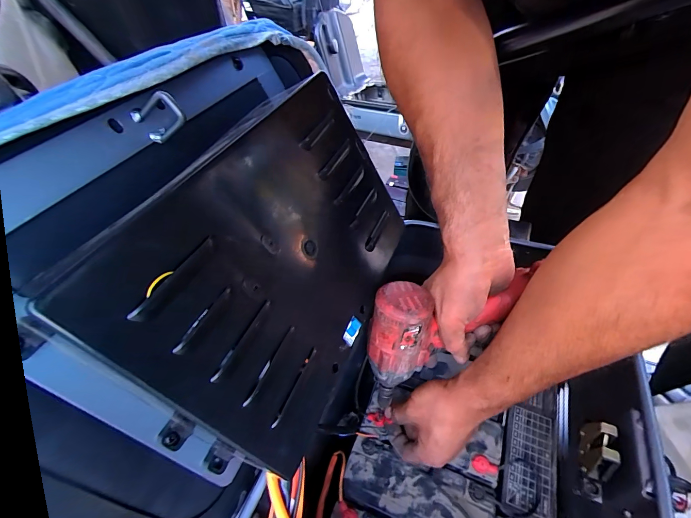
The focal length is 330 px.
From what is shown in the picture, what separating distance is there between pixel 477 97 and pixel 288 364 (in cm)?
27.9

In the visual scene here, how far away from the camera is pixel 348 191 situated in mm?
324

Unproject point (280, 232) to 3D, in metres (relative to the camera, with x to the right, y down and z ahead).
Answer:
(-0.049, -0.020, 0.248)

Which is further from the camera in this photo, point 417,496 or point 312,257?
point 417,496

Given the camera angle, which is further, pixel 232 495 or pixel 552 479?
pixel 552 479

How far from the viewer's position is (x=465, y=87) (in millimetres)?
294

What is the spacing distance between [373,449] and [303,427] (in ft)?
0.72

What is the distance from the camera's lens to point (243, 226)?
22.0cm

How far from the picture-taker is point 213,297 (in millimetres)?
201

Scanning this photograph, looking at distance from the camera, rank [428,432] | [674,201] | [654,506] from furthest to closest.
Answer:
[428,432], [654,506], [674,201]

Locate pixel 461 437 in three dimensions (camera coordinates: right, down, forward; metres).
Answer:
(0.122, 0.189, 0.348)

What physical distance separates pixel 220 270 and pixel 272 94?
23.2 cm

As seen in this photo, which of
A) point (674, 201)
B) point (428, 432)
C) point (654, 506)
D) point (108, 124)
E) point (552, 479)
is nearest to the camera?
point (674, 201)

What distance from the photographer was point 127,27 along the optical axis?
2.102ft

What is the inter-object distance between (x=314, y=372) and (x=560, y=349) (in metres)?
0.19

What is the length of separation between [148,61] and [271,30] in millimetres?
150

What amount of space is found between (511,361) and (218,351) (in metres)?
0.24

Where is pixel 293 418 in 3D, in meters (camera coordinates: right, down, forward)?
(-0.038, 0.116, 0.239)

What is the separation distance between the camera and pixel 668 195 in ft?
0.66

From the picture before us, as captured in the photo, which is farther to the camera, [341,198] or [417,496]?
[417,496]

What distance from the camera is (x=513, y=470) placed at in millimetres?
429

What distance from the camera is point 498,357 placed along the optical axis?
0.989 ft

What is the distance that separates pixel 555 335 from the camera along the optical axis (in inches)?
9.98
